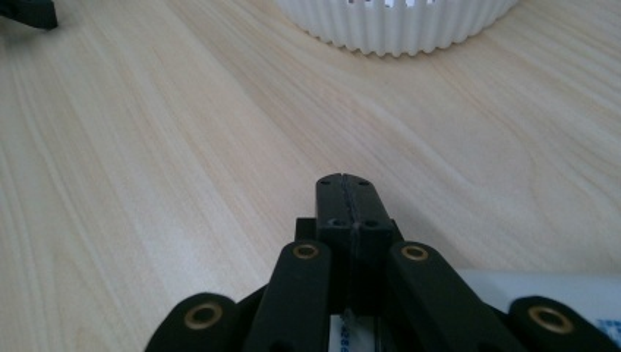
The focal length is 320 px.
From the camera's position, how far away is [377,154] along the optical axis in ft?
0.449

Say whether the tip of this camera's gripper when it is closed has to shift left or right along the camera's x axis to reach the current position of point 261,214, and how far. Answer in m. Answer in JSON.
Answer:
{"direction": "left", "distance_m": 0.030}

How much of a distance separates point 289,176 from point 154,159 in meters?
0.072

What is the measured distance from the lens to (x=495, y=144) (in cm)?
12.9

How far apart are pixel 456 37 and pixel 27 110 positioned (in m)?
0.245

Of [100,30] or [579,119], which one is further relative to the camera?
[100,30]

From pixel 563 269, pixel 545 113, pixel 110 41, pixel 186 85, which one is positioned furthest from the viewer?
pixel 110 41

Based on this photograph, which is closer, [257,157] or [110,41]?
[257,157]

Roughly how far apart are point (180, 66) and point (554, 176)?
0.188 meters

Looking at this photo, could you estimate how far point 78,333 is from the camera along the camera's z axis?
0.434 ft

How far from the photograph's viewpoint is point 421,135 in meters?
0.136

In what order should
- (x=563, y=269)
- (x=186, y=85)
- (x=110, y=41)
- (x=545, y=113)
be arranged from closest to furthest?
(x=563, y=269) < (x=545, y=113) < (x=186, y=85) < (x=110, y=41)

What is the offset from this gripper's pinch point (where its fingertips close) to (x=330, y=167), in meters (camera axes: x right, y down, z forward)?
(0.000, -0.010, 0.027)

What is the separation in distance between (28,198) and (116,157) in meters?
0.052

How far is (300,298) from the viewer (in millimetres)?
56

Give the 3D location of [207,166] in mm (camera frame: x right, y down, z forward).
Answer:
(-49, -4, 152)

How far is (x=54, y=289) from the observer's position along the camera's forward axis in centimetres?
14.2

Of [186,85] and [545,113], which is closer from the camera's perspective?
[545,113]

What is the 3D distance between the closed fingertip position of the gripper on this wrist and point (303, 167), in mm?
33

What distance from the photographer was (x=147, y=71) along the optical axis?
7.29 inches

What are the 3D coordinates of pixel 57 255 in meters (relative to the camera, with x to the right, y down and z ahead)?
(-0.119, 0.038, 0.149)

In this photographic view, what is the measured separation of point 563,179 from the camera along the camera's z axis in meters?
0.119

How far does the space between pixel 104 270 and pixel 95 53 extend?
142 mm

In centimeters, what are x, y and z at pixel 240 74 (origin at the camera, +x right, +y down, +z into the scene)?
(-3.7, -5.4, 17.0)

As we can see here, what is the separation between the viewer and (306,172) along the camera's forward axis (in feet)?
0.460

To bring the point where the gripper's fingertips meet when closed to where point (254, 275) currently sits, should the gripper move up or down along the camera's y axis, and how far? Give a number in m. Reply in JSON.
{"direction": "down", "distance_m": 0.033}

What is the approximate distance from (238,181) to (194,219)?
2.6cm
